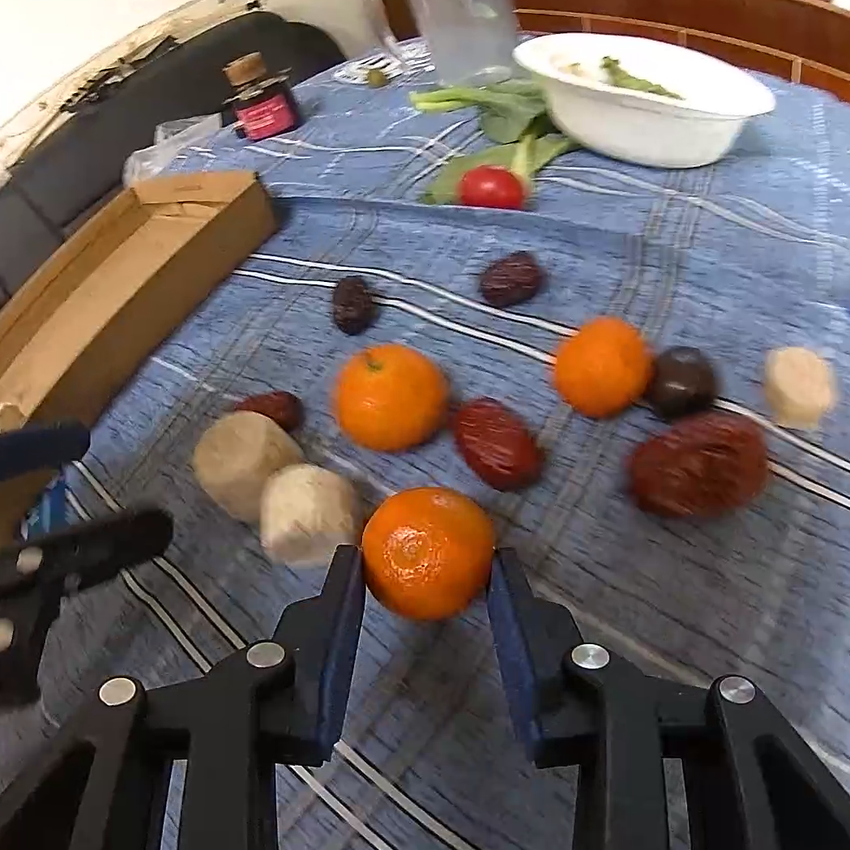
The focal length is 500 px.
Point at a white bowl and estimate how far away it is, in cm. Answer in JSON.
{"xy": [695, 129], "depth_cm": 18.6}
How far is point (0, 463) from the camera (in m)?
0.138
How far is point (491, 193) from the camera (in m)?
0.210
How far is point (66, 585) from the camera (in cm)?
9.8
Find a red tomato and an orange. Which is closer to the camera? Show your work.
Red tomato: at (484, 187), depth: about 21.1 cm
Orange: at (429, 542), depth: about 10.5 cm
Comparison: 10.5 < 21.1
Answer: orange
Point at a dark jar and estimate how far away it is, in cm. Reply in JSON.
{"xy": [263, 103], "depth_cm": 36.8}
